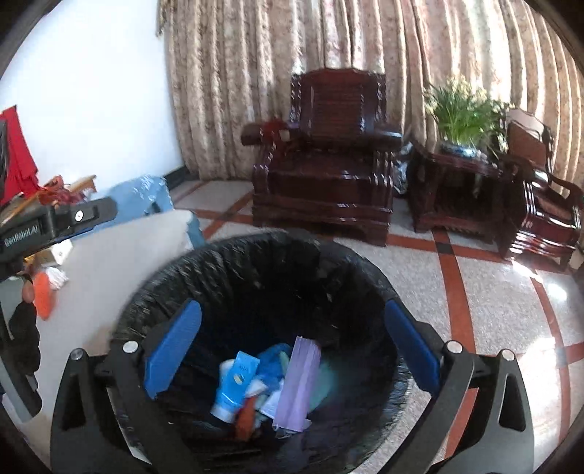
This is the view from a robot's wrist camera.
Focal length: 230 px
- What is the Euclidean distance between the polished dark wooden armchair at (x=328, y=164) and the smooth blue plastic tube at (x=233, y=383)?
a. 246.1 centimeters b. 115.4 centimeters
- b
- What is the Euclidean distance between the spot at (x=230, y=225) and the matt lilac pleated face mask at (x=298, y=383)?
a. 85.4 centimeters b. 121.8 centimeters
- b
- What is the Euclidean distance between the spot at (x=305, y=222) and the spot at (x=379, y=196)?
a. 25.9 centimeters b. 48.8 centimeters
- b
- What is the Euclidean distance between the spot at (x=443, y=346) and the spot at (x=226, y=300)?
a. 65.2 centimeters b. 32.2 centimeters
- b
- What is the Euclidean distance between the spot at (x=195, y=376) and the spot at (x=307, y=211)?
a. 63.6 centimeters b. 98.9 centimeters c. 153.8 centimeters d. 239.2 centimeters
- b
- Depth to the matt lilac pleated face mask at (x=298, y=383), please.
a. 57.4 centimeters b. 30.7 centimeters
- b
